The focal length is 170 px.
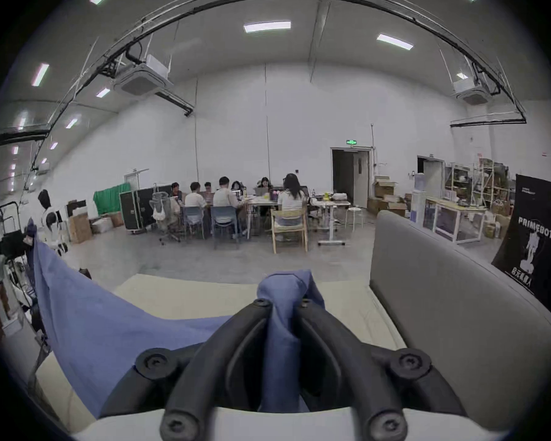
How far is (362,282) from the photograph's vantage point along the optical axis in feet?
3.535

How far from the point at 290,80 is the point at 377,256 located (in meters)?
6.242

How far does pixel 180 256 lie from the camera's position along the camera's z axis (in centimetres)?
278.3

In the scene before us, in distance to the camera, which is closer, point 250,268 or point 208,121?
point 250,268

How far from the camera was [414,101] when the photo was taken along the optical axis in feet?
14.386

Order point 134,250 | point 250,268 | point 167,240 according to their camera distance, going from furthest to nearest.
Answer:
point 167,240
point 134,250
point 250,268

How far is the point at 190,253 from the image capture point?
9.555 ft

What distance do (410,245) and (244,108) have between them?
6.093 metres

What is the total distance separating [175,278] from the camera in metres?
2.103

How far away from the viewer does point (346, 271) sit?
2105 mm

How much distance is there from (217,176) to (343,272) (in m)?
5.087

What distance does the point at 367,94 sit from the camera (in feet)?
15.067

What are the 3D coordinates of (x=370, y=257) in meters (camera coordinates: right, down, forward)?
(1.458, 0.570, 2.378)

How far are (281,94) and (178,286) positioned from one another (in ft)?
19.820

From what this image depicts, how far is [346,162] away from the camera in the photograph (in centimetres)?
603.9

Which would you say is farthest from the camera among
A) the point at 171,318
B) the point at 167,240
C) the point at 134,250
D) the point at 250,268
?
the point at 167,240

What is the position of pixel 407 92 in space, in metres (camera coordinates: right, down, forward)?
(5.198, -5.131, 4.319)

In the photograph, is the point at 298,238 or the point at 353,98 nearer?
the point at 298,238

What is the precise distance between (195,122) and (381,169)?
6.847 metres

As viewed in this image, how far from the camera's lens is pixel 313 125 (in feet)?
16.671

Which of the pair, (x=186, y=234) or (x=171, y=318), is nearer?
(x=171, y=318)

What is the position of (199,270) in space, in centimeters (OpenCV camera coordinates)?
(-111.5, 72.7, 232.6)

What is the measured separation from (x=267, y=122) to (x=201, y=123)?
236.1 cm
